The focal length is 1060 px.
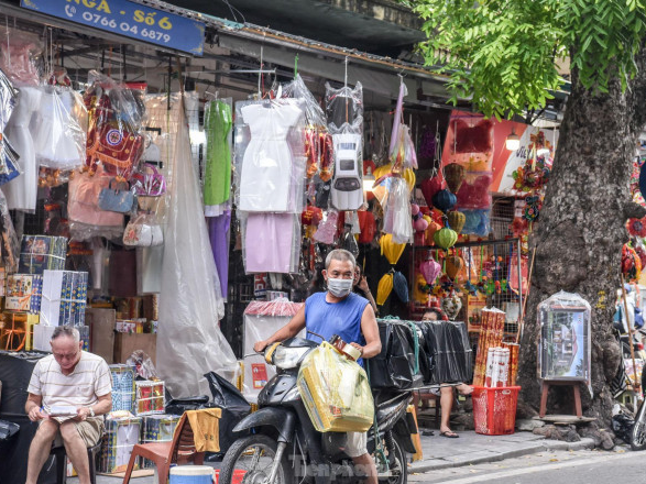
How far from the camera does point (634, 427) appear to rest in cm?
1200

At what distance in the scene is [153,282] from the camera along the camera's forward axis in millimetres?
10902

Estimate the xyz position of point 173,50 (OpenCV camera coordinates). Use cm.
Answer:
(-136, -174, 964)

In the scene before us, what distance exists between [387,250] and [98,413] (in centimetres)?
603

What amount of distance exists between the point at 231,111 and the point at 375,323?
4.30m

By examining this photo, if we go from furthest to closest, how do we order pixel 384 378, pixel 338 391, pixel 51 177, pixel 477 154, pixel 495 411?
pixel 477 154
pixel 495 411
pixel 51 177
pixel 384 378
pixel 338 391

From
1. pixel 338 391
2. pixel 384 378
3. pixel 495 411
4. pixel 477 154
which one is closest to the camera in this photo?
pixel 338 391

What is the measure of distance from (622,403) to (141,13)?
331 inches

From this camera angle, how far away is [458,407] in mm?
12688

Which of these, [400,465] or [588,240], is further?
[588,240]

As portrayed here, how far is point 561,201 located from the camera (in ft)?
42.1

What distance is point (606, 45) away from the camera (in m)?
11.0

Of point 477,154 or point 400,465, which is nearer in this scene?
point 400,465

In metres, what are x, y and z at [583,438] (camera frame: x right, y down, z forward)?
(2.98, 2.24, 12.09)

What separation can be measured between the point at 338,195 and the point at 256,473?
494cm

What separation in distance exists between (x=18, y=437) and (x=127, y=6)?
3692mm

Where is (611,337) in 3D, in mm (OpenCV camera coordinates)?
(3467, 1145, 12715)

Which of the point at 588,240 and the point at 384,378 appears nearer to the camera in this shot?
the point at 384,378

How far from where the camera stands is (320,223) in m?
11.8

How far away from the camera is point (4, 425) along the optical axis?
7707mm

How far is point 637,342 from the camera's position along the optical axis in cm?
1654

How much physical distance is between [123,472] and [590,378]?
590 cm

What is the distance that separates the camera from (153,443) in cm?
826
